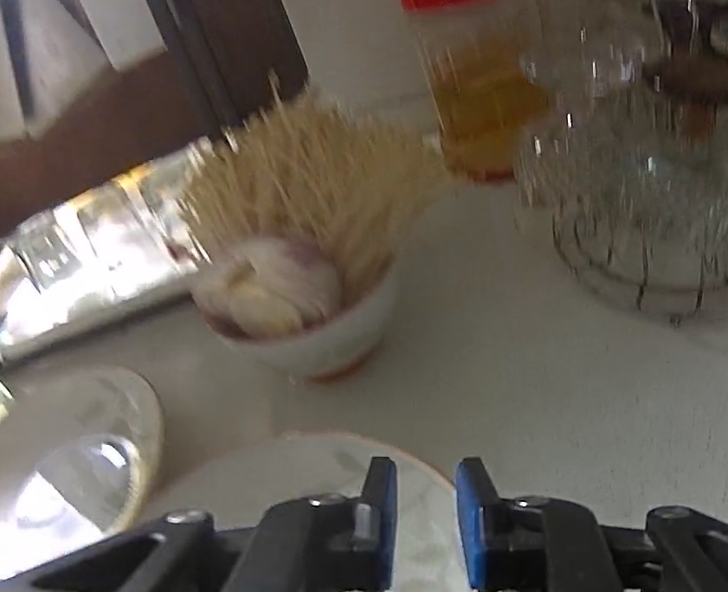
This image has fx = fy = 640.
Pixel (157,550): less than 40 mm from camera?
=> no
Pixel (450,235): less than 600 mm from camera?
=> yes
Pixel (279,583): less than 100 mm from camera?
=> yes
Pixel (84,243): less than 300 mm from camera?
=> no
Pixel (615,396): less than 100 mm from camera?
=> no
